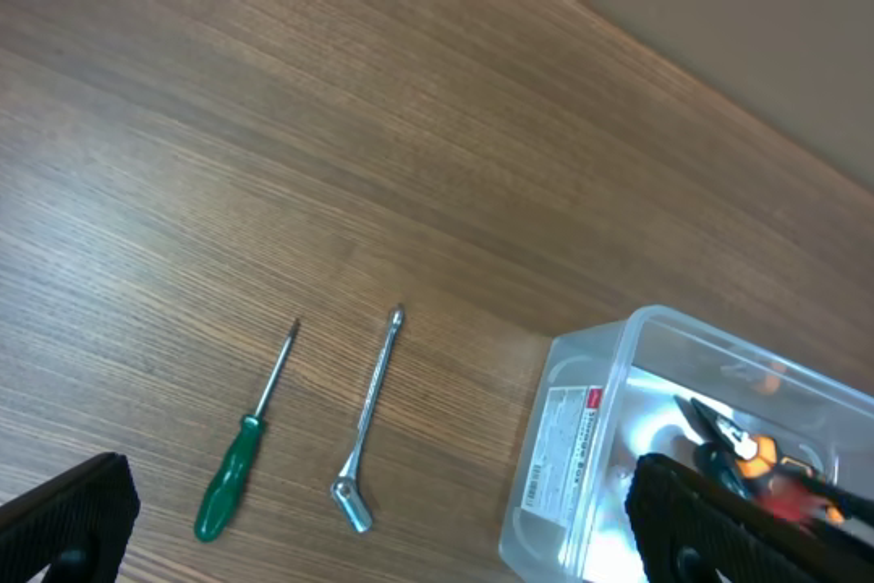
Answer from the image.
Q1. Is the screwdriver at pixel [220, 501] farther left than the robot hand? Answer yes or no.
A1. yes

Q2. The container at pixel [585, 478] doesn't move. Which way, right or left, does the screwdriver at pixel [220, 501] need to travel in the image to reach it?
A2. right

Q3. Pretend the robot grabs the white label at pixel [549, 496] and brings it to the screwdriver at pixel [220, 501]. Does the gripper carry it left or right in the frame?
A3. left

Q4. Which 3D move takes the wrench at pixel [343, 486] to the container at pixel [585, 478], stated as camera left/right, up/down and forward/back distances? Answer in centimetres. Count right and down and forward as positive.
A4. +13.2, -2.2, -4.9

